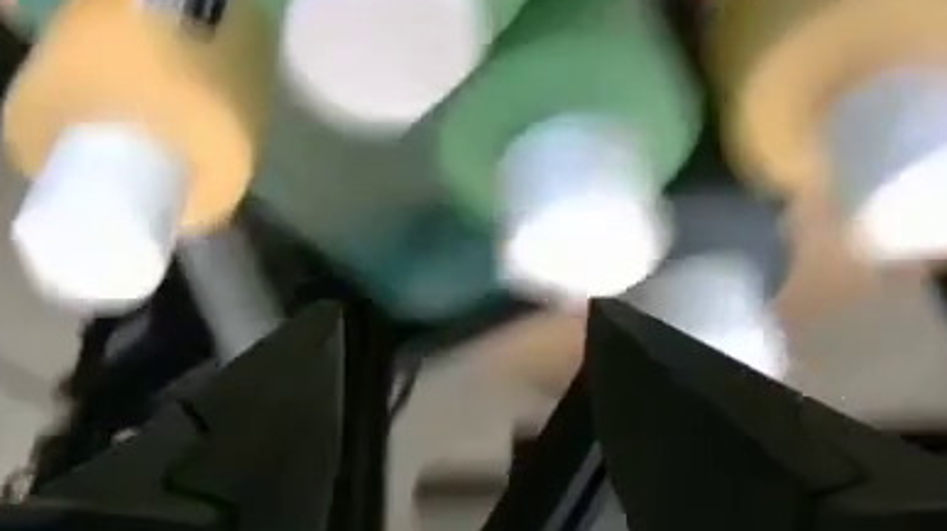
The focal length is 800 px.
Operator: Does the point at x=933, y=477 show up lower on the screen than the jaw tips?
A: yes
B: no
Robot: A
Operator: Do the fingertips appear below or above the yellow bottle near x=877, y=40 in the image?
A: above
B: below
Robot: B
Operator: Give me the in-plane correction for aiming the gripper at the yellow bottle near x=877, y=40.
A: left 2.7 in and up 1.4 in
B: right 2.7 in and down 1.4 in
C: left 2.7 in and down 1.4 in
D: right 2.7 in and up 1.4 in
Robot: D
